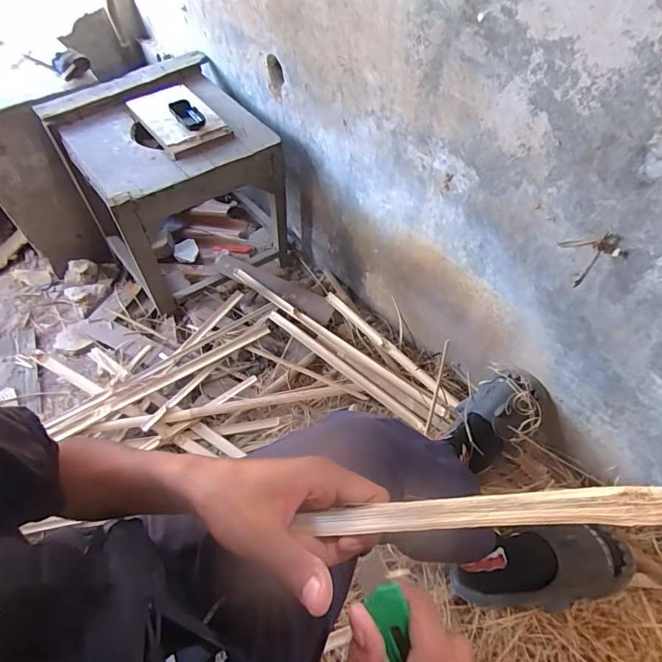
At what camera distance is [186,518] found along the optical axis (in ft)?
1.574

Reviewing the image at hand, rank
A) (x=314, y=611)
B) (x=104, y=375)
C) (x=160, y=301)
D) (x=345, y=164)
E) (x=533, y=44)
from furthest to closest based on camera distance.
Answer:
(x=160, y=301) > (x=104, y=375) > (x=345, y=164) > (x=533, y=44) > (x=314, y=611)

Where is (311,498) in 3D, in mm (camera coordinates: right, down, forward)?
(-13, 111, 288)

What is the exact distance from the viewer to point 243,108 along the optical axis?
3.664ft

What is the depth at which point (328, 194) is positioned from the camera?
1107 mm

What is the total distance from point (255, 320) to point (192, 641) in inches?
34.84

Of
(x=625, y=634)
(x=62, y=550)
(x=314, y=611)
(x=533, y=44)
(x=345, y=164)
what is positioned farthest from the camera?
(x=345, y=164)

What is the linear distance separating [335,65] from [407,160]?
250 mm

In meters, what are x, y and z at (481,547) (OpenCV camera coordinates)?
(0.223, 0.321, 0.643)

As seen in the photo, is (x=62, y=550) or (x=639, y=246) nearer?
(x=62, y=550)

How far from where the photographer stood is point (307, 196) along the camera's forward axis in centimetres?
118.6

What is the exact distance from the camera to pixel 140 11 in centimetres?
130.3

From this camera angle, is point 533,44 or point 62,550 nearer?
point 62,550

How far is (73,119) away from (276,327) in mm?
694

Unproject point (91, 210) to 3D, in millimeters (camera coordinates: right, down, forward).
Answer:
(-659, -332, 1200)

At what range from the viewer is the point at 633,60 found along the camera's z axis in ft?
1.569

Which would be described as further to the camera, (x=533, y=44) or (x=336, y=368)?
(x=336, y=368)

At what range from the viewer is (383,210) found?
0.961 m

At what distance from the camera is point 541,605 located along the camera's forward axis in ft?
2.347

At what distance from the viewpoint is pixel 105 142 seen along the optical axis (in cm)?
99.6

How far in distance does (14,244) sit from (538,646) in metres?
1.635

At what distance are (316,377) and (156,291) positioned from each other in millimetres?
509

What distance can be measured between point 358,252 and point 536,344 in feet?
1.655
